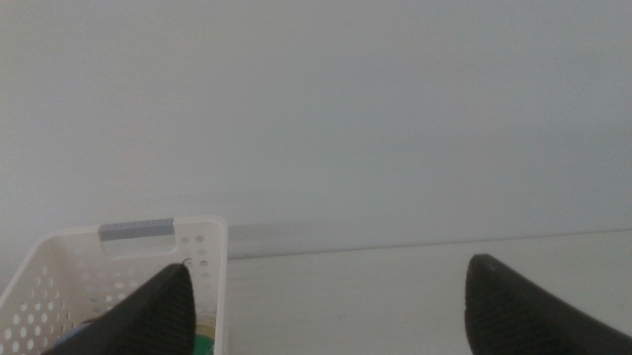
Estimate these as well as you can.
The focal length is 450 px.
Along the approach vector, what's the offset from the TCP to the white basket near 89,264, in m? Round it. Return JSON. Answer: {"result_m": 0.29}
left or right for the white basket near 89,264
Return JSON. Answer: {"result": "left"}
